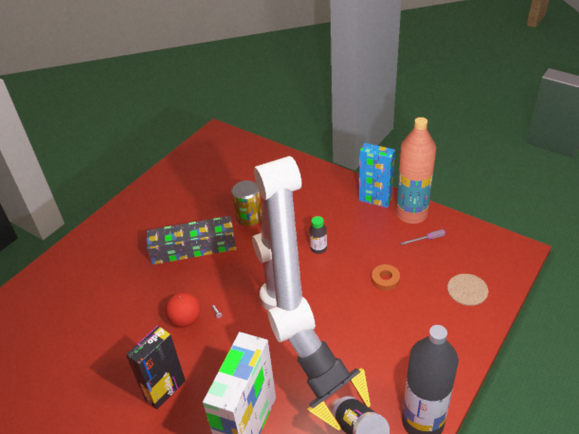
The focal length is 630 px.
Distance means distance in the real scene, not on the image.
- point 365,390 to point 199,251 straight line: 0.64 metres
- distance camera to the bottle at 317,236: 1.62 metres
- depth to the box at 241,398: 1.14 metres
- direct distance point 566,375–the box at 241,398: 1.63 metres
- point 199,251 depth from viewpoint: 1.67 metres
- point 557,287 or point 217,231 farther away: point 557,287
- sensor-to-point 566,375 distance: 2.31 metres
